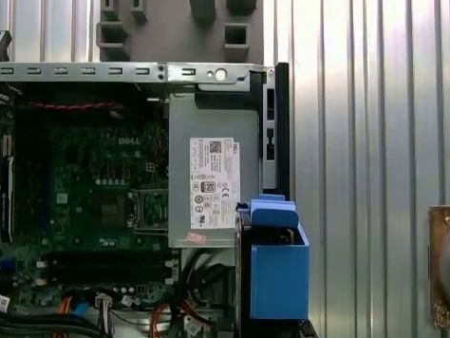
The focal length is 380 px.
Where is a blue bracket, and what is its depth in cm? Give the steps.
Position in the image: (278, 265)
Edges: (251, 257), (309, 257)
Apparent size = 309 - 251 = 58 px
Physical size ≈ 2.0 cm
Depth = focal length · physical size / apparent size = 380 · 2.0 / 58 = 13.1 cm
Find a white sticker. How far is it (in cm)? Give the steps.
Position in the image: (213, 156)
Edges: (215, 138), (215, 228)
Apparent size = 228 - 138 = 90 px
Physical size ≈ 7.7 cm
Depth = focal length · physical size / apparent size = 380 · 7.7 / 90 = 32.5 cm
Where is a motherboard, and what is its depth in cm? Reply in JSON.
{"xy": [74, 194], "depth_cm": 45.3}
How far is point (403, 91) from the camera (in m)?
0.491
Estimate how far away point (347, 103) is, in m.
0.488
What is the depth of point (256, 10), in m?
0.483
